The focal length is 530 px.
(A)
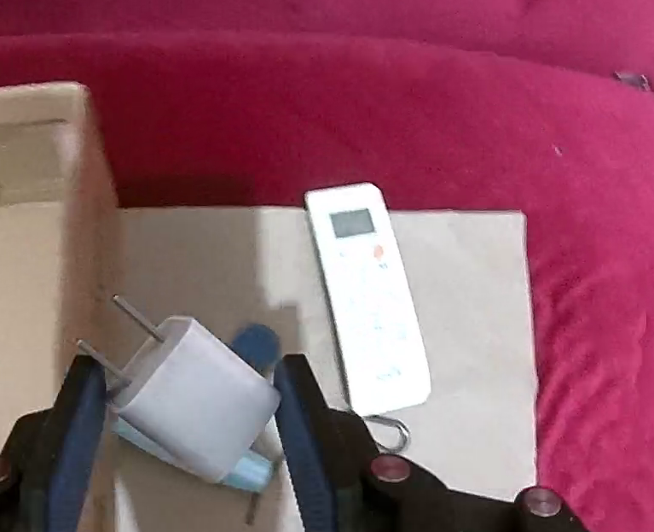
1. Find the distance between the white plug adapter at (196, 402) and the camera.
4.3 inches
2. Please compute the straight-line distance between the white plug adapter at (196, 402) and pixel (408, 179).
10.8 inches
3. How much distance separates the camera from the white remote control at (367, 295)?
11.8 inches
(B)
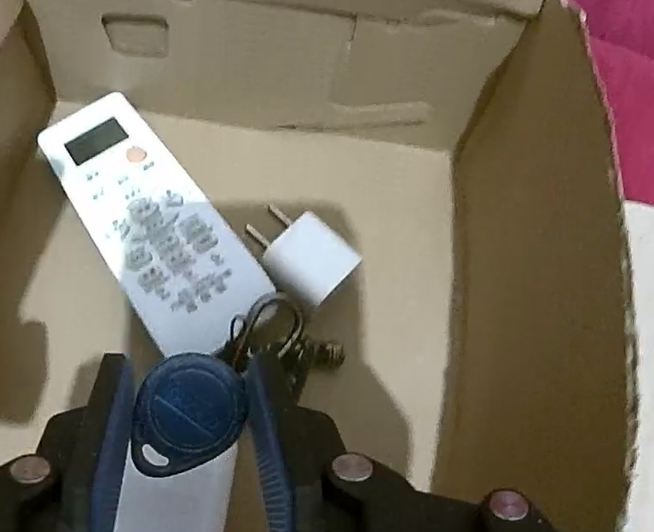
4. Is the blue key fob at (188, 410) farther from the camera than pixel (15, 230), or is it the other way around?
Pixel (15, 230)
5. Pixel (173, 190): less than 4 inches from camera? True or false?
False
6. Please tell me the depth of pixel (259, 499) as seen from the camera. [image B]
7.0 inches
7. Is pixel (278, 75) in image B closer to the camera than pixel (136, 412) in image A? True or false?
False
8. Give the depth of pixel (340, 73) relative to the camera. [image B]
8.1 inches
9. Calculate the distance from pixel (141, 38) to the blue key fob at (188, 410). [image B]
6.3 inches
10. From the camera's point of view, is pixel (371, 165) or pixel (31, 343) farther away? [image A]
Pixel (371, 165)
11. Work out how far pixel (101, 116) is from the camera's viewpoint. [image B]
8.5 inches
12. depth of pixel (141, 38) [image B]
7.7 inches
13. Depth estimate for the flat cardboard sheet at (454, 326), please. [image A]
12.8 inches
